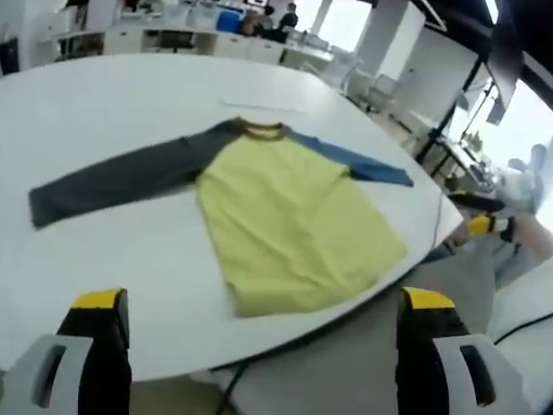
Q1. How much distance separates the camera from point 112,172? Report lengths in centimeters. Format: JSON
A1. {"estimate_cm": 30.2}

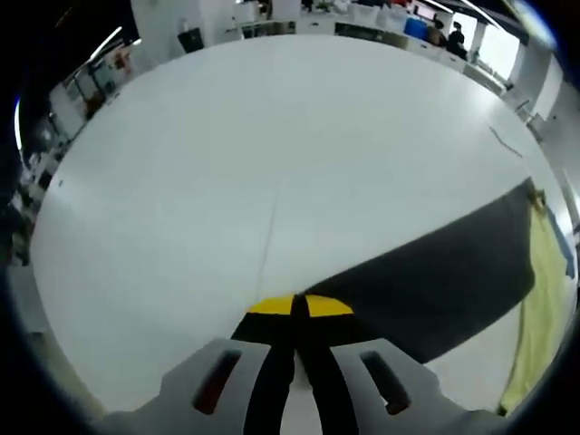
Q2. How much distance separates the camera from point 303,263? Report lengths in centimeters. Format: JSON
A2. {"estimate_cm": 13.2}

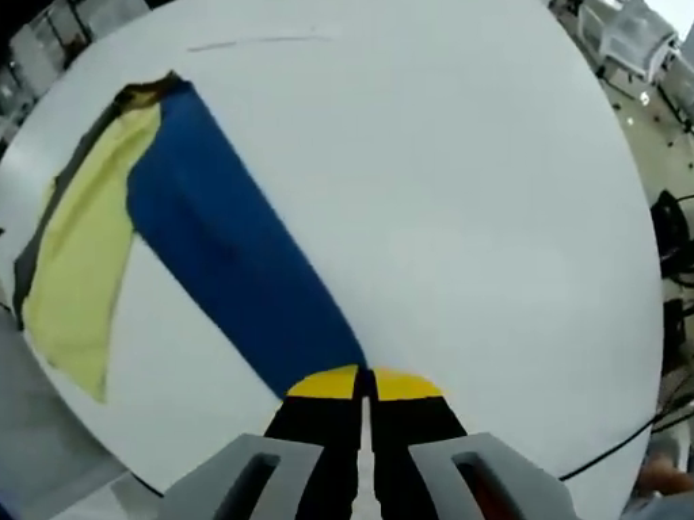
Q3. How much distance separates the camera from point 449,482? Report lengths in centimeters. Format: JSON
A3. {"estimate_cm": 4.7}

